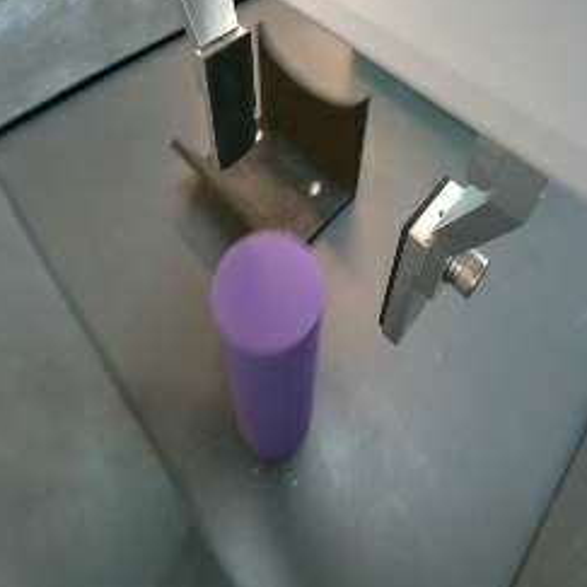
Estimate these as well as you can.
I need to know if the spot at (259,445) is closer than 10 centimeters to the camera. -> no
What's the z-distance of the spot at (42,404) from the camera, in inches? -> 8.0 inches
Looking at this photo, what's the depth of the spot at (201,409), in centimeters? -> 24.7 centimeters
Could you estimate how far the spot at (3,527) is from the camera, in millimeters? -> 154 millimeters
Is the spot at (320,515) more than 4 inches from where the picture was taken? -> yes
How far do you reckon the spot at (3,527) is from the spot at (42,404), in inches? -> 2.3 inches
